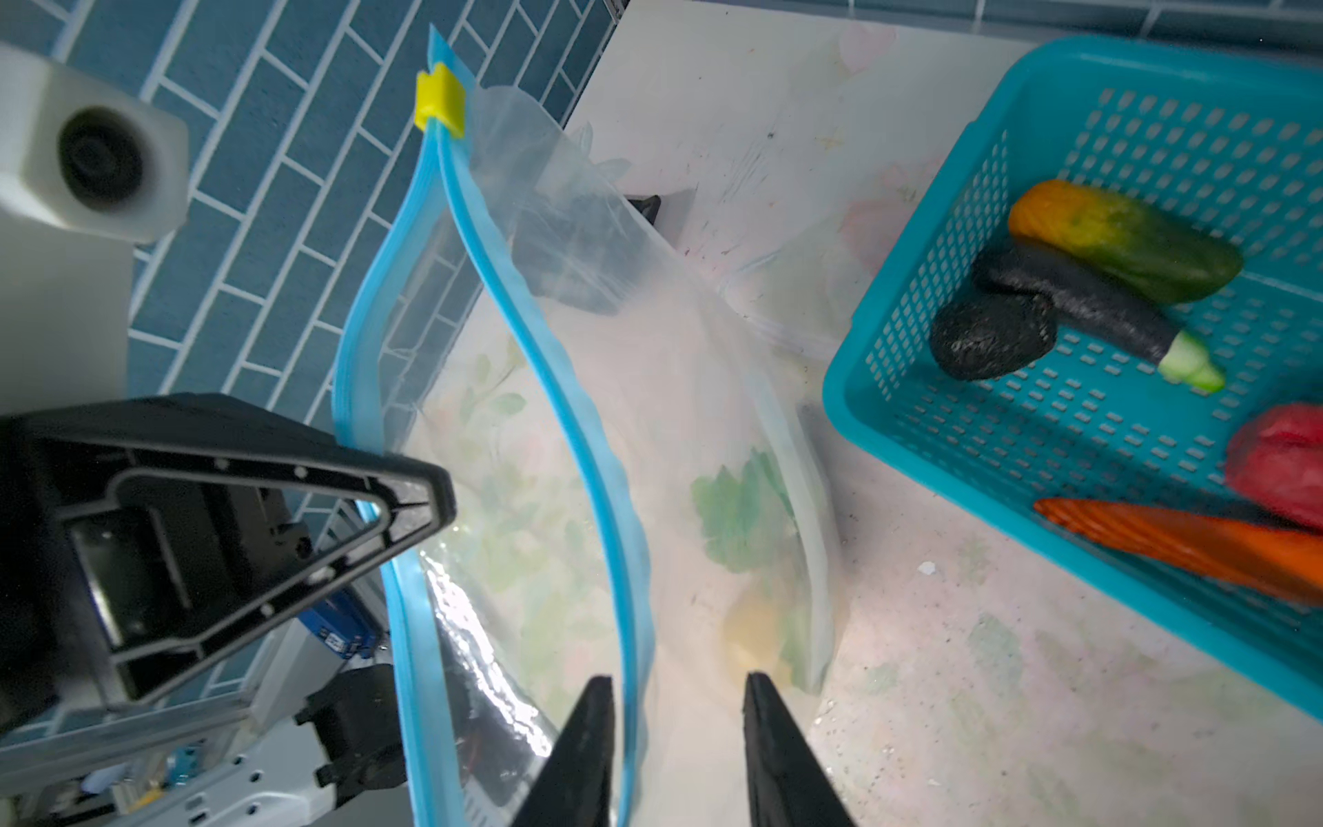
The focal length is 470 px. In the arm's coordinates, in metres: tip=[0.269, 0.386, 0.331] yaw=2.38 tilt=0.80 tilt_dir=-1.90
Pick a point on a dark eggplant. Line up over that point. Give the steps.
Dark eggplant: at (1087, 301)
Going straight down, the gripper lands at: (668, 699)
Offset right in the image ≈ 0.186 m
Offset up in the image ≈ 0.180 m
Image right, in the arm's axes = (cos(yaw), sin(yaw)) = (cos(2.38), sin(2.38)) = (-0.724, 0.690)
Image up, in the arm's axes = (-sin(yaw), cos(yaw)) = (-0.690, -0.724)
Move = offset right × image right + offset up × image up = 0.186 × (-0.724, 0.690) + 0.180 × (-0.690, -0.724) = (-0.259, -0.002) m
New position = tip + move = (0.269, 0.386) + (-0.259, -0.002) = (0.010, 0.384) m
Length of the move = √((-0.259)² + (-0.002)²) = 0.259 m
Lined up to begin with (within 0.02 m)? 0.259 ≥ 0.02, so no
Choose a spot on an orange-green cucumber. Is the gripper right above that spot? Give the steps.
Orange-green cucumber: at (1124, 240)
Going straight down, the gripper lands at: (668, 699)
Offset right in the image ≈ 0.207 m
Offset up in the image ≈ 0.209 m
Image right, in the arm's axes = (cos(yaw), sin(yaw)) = (cos(2.38), sin(2.38)) = (-0.724, 0.690)
Image up, in the arm's axes = (-sin(yaw), cos(yaw)) = (-0.690, -0.724)
Move = offset right × image right + offset up × image up = 0.207 × (-0.724, 0.690) + 0.209 × (-0.690, -0.724) = (-0.294, -0.008) m
New position = tip + move = (0.269, 0.386) + (-0.294, -0.008) = (-0.025, 0.378) m
Length of the move = √((-0.294)² + (-0.008)²) = 0.294 m
Lined up (within 0.02 m)? 0.294 ≥ 0.02, so no
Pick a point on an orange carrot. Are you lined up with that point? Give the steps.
Orange carrot: at (1182, 541)
Going straight down, the gripper lands at: (668, 699)
Offset right in the image ≈ 0.210 m
Offset up in the image ≈ 0.033 m
Image right, in the arm's axes = (cos(yaw), sin(yaw)) = (cos(2.38), sin(2.38)) = (-0.724, 0.690)
Image up, in the arm's axes = (-sin(yaw), cos(yaw)) = (-0.690, -0.724)
Move = offset right × image right + offset up × image up = 0.210 × (-0.724, 0.690) + 0.033 × (-0.690, -0.724) = (-0.175, 0.121) m
New position = tip + move = (0.269, 0.386) + (-0.175, 0.121) = (0.094, 0.507) m
Length of the move = √((-0.175)² + 0.121²) = 0.213 m
Lined up (within 0.02 m)? 0.213 ≥ 0.02, so no
